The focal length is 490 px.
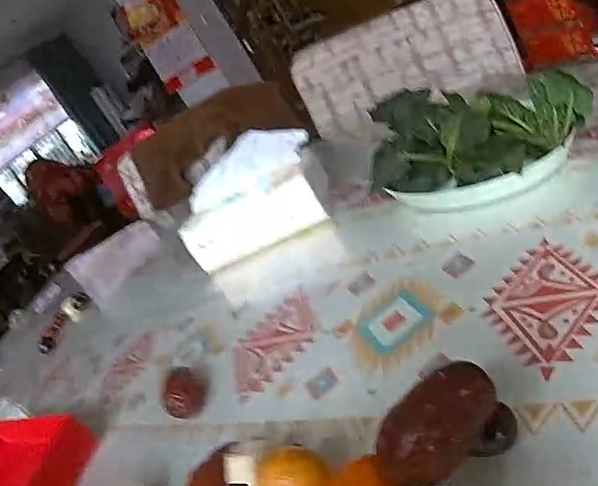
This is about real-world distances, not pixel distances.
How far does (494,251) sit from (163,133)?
923 mm

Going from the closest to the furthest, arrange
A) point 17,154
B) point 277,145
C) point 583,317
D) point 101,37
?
point 583,317 → point 277,145 → point 17,154 → point 101,37

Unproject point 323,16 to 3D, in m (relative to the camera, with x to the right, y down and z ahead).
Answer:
(0.155, -1.857, 3.677)

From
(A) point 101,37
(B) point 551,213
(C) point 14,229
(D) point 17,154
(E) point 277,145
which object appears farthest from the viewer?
(A) point 101,37

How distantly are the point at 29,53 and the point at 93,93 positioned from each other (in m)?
1.190

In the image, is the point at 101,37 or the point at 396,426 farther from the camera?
the point at 101,37

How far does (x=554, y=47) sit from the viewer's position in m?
1.831

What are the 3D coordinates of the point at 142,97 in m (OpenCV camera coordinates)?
(-0.993, -0.974, 2.972)

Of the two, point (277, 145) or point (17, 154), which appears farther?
point (17, 154)

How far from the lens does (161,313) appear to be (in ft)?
1.612

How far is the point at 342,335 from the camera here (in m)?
0.298

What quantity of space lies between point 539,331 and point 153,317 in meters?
0.385

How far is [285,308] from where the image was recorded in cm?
36.2

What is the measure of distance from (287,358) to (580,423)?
0.188 metres

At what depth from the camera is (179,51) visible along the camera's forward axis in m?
2.601

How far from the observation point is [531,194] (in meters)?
0.326

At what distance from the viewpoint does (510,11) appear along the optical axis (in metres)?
1.825

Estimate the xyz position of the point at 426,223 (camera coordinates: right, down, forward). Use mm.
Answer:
(95, -17, 362)

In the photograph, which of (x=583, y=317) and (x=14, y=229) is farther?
(x=14, y=229)

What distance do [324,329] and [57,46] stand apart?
7564mm

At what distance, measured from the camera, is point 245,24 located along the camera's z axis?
3339 millimetres

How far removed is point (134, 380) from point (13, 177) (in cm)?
618.1

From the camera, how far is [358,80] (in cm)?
88.6
